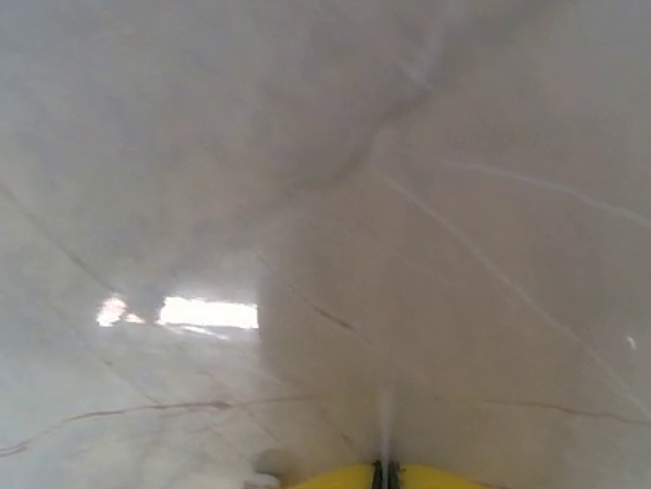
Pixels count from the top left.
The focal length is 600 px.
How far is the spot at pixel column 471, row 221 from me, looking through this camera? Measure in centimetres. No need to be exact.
7 centimetres.

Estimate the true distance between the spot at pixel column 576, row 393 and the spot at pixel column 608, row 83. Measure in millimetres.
42 millimetres.

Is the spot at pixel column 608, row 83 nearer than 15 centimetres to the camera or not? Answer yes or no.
Yes.

